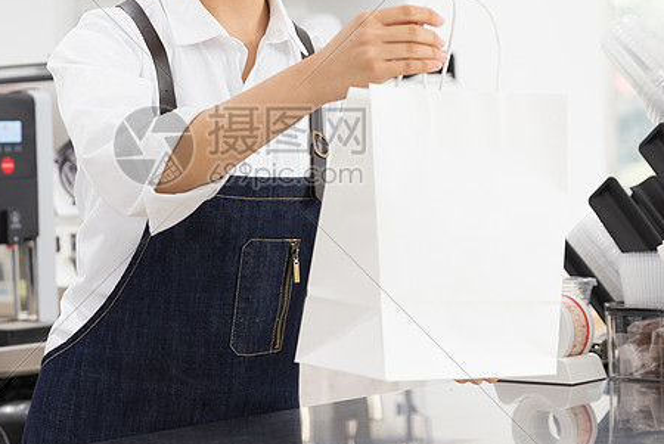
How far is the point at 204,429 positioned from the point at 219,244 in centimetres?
24

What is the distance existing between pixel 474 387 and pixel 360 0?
196 centimetres

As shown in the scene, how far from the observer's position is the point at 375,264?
3.69 feet

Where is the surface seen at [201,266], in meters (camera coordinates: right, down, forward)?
(-0.15, 0.05, 1.42)

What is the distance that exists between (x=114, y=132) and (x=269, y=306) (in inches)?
14.0

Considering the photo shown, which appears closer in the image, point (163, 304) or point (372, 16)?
point (372, 16)

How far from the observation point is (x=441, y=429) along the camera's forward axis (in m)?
1.27

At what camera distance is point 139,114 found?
3.92 feet

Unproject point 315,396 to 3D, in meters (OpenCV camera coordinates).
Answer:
(-0.04, 0.39, 2.81)

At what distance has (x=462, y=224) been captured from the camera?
115 centimetres

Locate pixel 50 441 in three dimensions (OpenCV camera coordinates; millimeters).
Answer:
(-332, 260, 1455)

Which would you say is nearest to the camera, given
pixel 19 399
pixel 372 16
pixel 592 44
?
pixel 372 16

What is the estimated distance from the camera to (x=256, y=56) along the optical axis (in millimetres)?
1519

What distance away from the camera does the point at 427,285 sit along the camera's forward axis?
1147 millimetres

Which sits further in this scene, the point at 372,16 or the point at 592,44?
the point at 592,44

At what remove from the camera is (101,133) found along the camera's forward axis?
1.20 metres

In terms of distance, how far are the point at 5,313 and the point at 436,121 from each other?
63.2 inches

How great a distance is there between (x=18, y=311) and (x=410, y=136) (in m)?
1.60

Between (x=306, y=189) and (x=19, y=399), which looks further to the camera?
(x=19, y=399)

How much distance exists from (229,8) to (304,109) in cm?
38

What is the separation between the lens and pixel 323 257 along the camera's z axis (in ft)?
3.86

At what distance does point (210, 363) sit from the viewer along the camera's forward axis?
1437 millimetres

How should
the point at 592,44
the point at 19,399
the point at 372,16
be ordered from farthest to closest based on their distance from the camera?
the point at 592,44
the point at 19,399
the point at 372,16
